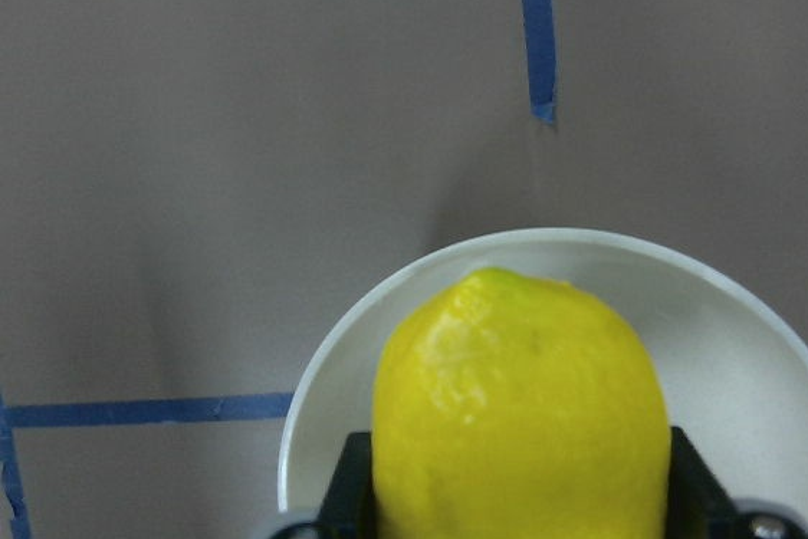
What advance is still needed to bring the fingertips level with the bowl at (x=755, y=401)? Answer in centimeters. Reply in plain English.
The axial distance from the jaws to the bowl at (x=755, y=401) is 5.9cm.
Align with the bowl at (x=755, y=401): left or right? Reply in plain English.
From the hand's current position, the bowl at (x=755, y=401) is to the right.
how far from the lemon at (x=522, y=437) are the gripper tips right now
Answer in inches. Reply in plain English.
Distance from the claw tips to the lemon at (x=522, y=437) is estimated at 1.7in.
